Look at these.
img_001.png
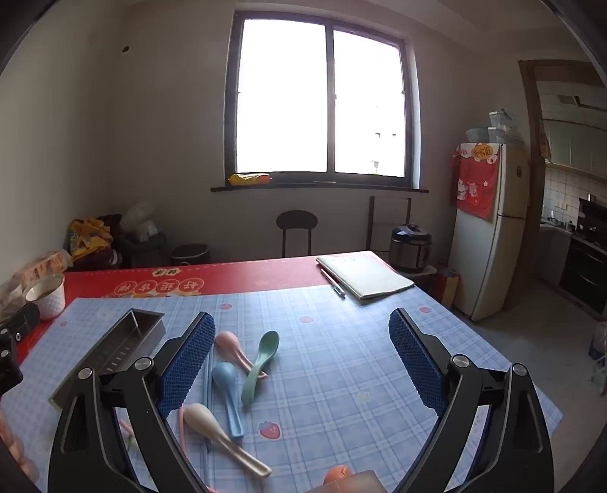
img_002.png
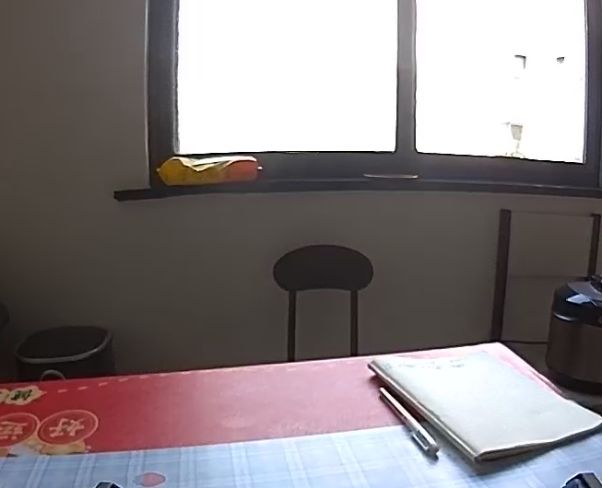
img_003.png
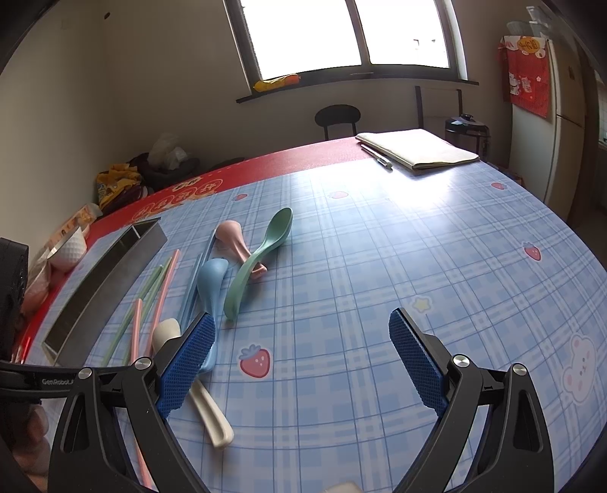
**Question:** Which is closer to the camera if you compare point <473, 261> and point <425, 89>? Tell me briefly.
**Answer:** Point <473, 261> is in front.

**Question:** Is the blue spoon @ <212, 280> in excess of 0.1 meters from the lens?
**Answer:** Yes

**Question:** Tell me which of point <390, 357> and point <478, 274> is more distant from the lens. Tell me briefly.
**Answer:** Point <478, 274> is farther.

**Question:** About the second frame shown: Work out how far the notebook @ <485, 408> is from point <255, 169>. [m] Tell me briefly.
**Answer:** approx 0.946 meters

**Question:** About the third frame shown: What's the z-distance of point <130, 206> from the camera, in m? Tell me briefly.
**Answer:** It's 0.631 meters away.

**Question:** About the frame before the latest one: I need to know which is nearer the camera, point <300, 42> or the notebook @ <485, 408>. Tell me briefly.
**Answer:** I'd say the notebook @ <485, 408>.

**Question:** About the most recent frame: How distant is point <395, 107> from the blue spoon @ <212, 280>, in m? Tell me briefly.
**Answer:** Approximately 1.402 meters.

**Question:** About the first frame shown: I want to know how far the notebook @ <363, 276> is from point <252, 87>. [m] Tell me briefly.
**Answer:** About 1.421 meters, straight-line.

